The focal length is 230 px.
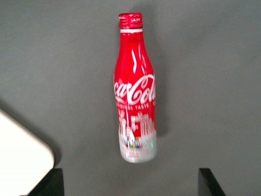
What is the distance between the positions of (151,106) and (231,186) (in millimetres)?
224

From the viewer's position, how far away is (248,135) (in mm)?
342

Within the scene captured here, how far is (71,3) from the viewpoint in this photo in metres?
0.28

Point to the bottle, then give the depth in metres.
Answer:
(136, 89), 0.253 metres

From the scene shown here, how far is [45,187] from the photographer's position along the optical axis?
4.67 inches

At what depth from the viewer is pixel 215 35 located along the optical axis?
0.29m

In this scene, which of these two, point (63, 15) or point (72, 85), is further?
point (72, 85)

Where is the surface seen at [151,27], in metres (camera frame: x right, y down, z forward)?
(0.027, -0.090, 0.287)

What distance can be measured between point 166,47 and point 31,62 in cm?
17.8

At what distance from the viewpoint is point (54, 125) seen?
0.33 m

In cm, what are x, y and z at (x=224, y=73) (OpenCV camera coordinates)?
(13.0, -3.4, 30.8)

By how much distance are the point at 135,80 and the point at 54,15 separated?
133 millimetres

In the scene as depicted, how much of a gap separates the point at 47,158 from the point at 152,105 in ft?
0.61

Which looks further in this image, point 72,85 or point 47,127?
point 47,127

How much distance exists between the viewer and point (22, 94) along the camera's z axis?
31.7cm

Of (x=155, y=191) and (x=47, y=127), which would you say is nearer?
(x=47, y=127)

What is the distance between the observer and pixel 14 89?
1.034 feet

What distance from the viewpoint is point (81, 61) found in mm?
303
